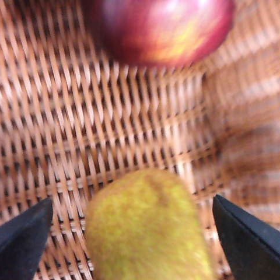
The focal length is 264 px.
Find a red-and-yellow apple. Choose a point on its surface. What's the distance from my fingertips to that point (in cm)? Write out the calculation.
Where the fingertips would meet: pixel (136, 203), depth ~ 12.3 cm
Red-and-yellow apple: pixel (158, 26), depth ~ 10.2 cm
Forward = object depth - fingertip depth = 10.2 - 12.3 = -2.1 cm
Right of the fingertips ~ 0.9 cm
Down from the fingertips ~ -7.3 cm
Distance = sqrt(forward**2 + right**2 + down**2) = sqrt((-2.1)**2 + 0.9**2 + (-7.3)**2) = 7.6 cm
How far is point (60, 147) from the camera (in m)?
0.145
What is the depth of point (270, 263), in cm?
7.9
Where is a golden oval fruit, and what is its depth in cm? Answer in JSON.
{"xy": [147, 227], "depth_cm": 9.9}
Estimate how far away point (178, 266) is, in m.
0.100
